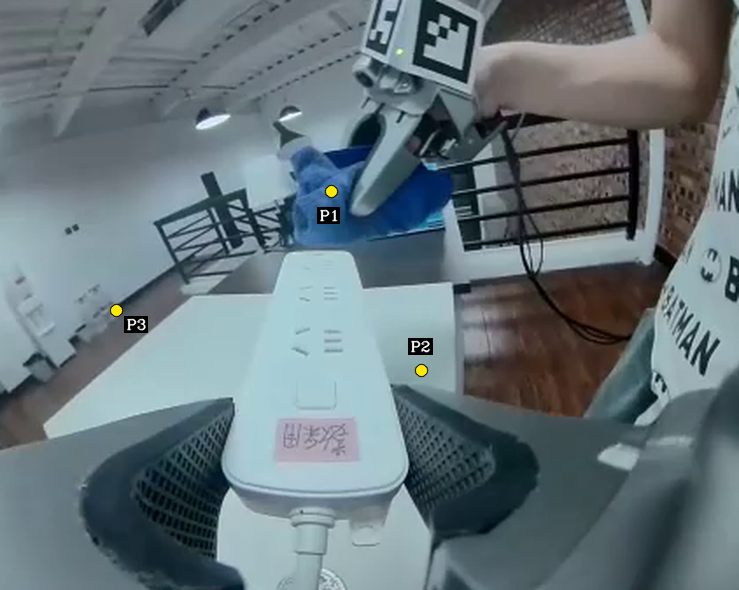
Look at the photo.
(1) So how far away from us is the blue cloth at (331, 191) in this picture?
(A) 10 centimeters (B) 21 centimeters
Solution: (B)
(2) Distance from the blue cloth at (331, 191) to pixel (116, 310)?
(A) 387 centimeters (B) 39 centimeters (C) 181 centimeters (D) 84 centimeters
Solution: (A)
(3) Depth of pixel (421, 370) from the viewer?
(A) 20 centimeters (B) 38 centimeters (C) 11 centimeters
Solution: (B)
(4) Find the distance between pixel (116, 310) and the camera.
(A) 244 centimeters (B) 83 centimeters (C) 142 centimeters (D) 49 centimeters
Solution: (A)
